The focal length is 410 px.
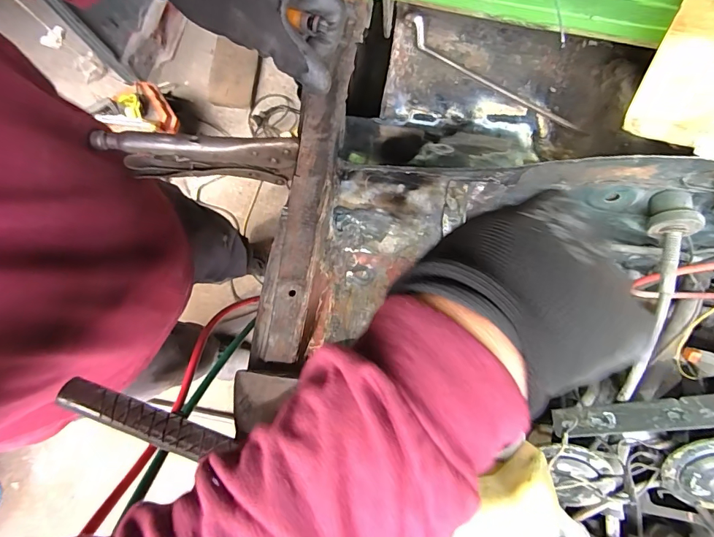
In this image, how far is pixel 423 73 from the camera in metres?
0.475

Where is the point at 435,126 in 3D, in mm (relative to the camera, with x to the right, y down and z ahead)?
(86, -157, 452)

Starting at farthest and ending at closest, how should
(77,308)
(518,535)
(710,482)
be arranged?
(710,482)
(77,308)
(518,535)

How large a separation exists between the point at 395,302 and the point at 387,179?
0.822 feet

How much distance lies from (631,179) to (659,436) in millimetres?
282

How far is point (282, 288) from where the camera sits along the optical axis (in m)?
0.316

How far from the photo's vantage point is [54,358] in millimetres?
329

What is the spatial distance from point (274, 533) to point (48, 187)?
27.2 centimetres

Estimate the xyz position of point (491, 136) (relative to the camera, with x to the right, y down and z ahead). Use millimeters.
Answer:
(147, -144, 448)

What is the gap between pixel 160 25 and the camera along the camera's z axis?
1.478 metres

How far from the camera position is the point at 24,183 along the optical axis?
0.858ft

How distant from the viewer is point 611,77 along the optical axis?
44.2cm

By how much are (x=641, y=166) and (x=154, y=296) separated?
0.491 m

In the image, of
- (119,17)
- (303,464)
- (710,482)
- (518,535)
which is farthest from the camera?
(119,17)

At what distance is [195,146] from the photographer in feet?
1.229

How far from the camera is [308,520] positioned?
0.433 feet

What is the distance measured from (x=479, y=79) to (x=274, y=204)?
103.1 cm

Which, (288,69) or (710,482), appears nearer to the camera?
(288,69)

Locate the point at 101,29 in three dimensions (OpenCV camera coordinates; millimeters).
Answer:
(-774, -726, 1253)

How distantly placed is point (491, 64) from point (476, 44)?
0.030 m

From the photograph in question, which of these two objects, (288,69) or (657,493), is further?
(657,493)

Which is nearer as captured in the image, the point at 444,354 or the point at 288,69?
the point at 444,354

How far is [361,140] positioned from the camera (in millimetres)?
432
